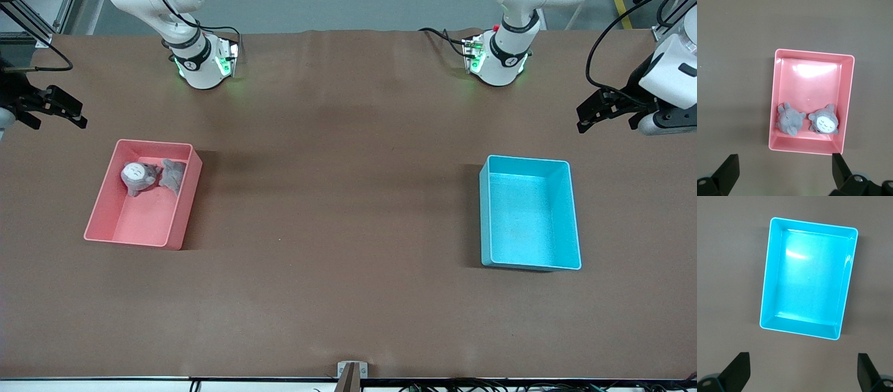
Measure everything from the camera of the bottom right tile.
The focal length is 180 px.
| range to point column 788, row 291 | 63.1 centimeters. |
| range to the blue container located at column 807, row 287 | 61.9 centimeters. |
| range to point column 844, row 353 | 63.3 centimeters. |
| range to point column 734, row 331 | 68.4 centimeters. |
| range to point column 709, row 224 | 63.9 centimeters. |
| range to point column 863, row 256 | 57.5 centimeters. |
